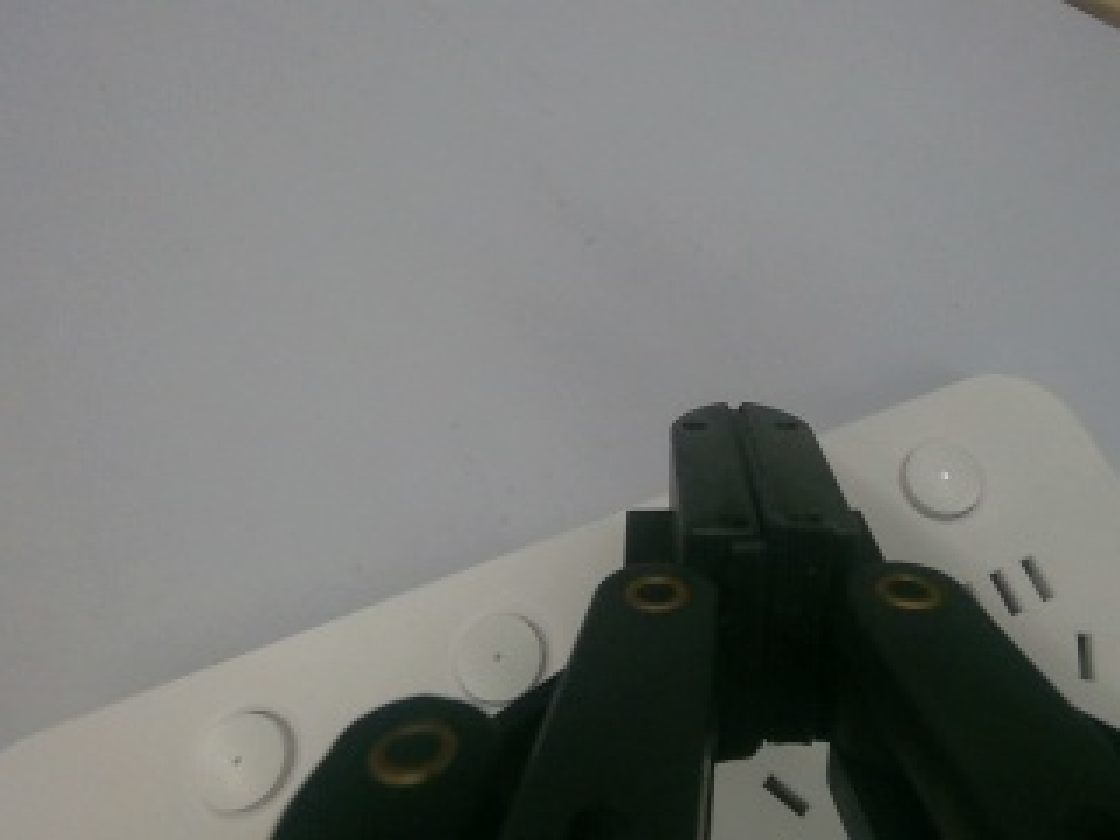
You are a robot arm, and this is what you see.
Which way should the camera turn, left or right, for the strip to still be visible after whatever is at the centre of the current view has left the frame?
right
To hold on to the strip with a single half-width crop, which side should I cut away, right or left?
left
